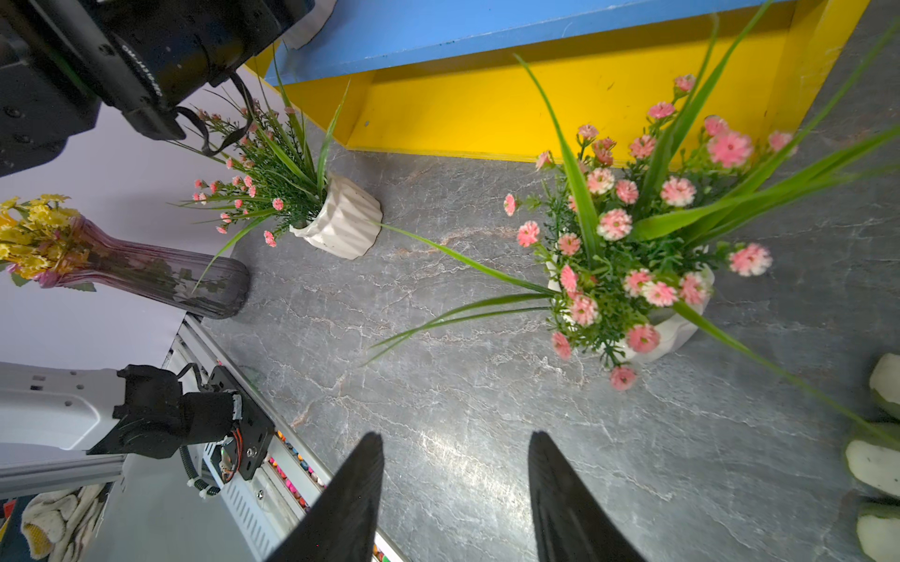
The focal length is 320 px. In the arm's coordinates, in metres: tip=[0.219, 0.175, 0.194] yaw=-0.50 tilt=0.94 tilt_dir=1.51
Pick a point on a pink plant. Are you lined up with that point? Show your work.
Pink plant: pixel (614, 227)
Spot straight below the gripper: (574, 421)
Error right in the image ~ 0.052 m
Error up in the image ~ 0.072 m
Image right, in the arm's axes = (cos(yaw), sin(yaw)) = (cos(-0.50), sin(-0.50)) = (0.878, -0.479)
Image up, in the arm's axes = (-sin(yaw), cos(yaw)) = (0.479, 0.878)
Move = error right * image right + error up * image up = 0.052 * (0.878, -0.479) + 0.072 * (0.479, 0.878) = (0.080, 0.038) m
Goal = tip + move = (0.219, 0.175) + (0.080, 0.038) = (0.299, 0.213) m
Distance to move = sqrt(0.080**2 + 0.038**2) = 0.089 m
Lined up (within 0.02 m)? 0.089 >= 0.02, so no
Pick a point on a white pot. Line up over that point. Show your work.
White pot: pixel (342, 231)
Spot straight below the gripper: (574, 421)
Error right in the image ~ -0.232 m
Error up in the image ~ 0.190 m
Image right, in the arm's axes = (cos(yaw), sin(yaw)) = (cos(-0.50), sin(-0.50)) = (0.878, -0.479)
Image up, in the arm's axes = (-sin(yaw), cos(yaw)) = (0.479, 0.878)
Move = error right * image right + error up * image up = -0.232 * (0.878, -0.479) + 0.190 * (0.479, 0.878) = (-0.113, 0.278) m
Goal = tip + move = (0.219, 0.175) + (-0.113, 0.278) = (0.106, 0.453) m
Distance to move = sqrt((-0.113)**2 + 0.278**2) = 0.300 m
Lined up to begin with (within 0.02 m)? 0.300 >= 0.02, so no
